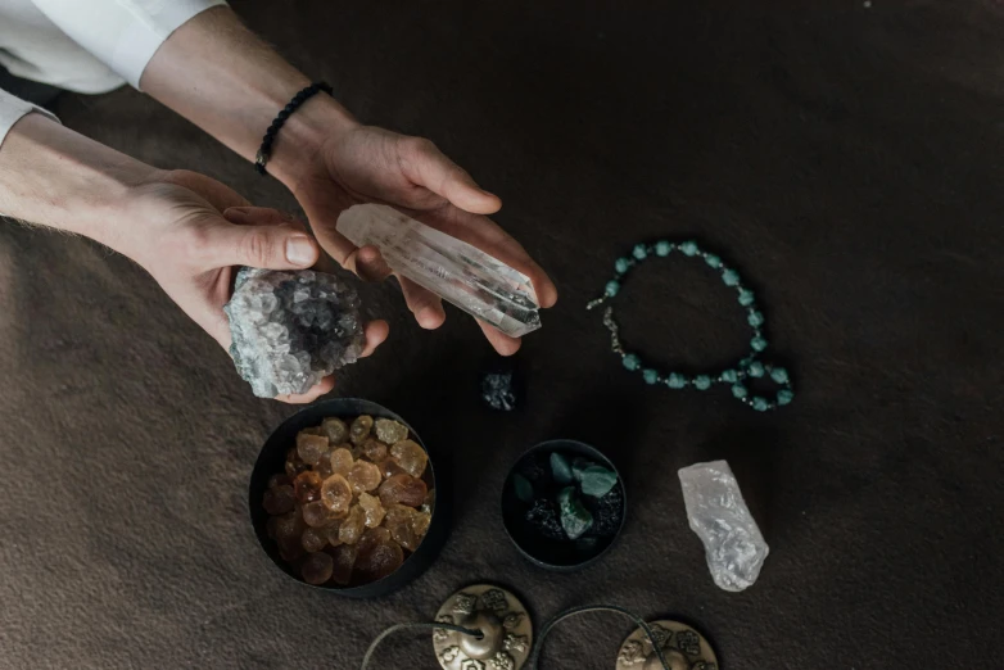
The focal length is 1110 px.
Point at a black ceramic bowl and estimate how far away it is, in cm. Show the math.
Location: (279, 460)
Endpoints: (271, 437), (430, 562)
Size in the image = √((430 - 271)² + (562 - 437)²) = 202 px
Real size ≈ 13.0 cm
Depth = focal length · real size / size in the image = 1110 · 13.0 / 202 = 71.4 cm
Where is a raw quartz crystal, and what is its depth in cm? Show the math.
Location: (446, 266)
Endpoints: (346, 212), (538, 320)
Size in the image = √((538 - 346)² + (320 - 212)²) = 220 px
Real size ≈ 12.9 cm
Depth = focal length · real size / size in the image = 1110 · 12.9 / 220 = 65.1 cm
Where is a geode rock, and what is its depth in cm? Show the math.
Location: (292, 329)
Endpoints: (233, 336), (361, 318)
Size in the image = √((361 - 233)² + (336 - 318)²) = 129 px
Real size ≈ 7.0 cm
Depth = focal length · real size / size in the image = 1110 · 7.0 / 129 = 60.2 cm
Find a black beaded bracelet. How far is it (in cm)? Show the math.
Location: (283, 120)
Endpoints: (254, 168), (319, 81)
Size in the image = √((319 - 254)² + (168 - 81)²) = 109 px
Real size ≈ 6.9 cm
Depth = focal length · real size / size in the image = 1110 · 6.9 / 109 = 70.3 cm
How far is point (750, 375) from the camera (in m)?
0.77
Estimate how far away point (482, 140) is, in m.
0.85
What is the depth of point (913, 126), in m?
0.83
